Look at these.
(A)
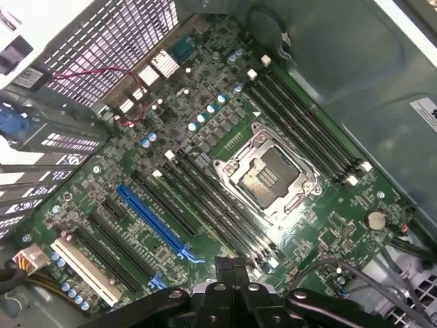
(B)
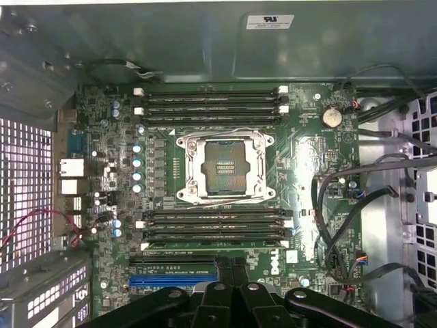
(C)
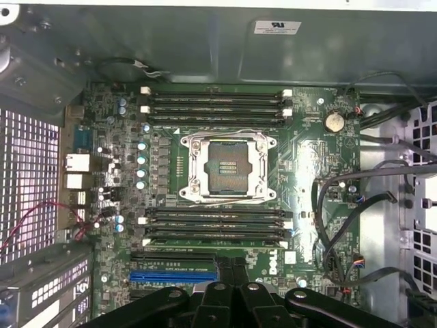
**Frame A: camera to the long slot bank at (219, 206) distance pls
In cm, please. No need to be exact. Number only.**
28

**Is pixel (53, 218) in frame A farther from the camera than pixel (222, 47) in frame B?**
yes

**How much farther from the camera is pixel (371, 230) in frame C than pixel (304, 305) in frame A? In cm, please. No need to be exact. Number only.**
21

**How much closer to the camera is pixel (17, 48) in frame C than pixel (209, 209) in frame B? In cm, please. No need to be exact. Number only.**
12

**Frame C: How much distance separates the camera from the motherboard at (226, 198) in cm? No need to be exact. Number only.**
29

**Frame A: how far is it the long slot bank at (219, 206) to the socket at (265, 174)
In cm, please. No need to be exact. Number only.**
6

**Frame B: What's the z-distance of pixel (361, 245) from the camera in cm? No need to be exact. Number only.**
30

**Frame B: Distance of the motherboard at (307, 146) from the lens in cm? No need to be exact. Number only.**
29

